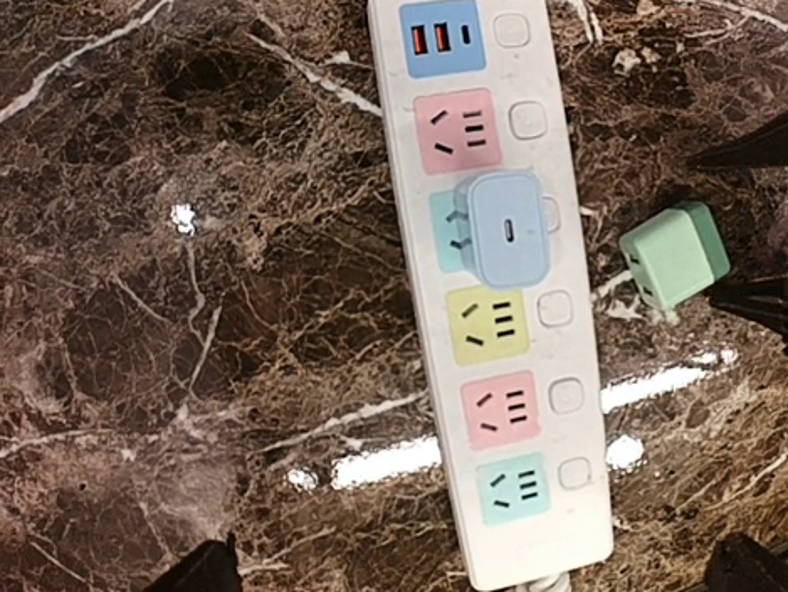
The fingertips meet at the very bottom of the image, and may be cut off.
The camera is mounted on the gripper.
In the tool frame, the up-or-down offset from the tool line to the long power strip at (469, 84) is 0.064 m up.
Your fingertips get to the blue-grey plug if you move the hand 0.009 m right, 0.018 m up and 0.132 m forward.
To line the gripper up with the long power strip, it needs to move 0.003 m left.
The approach-axis offset between the TCP and the long power strip is 0.188 m.
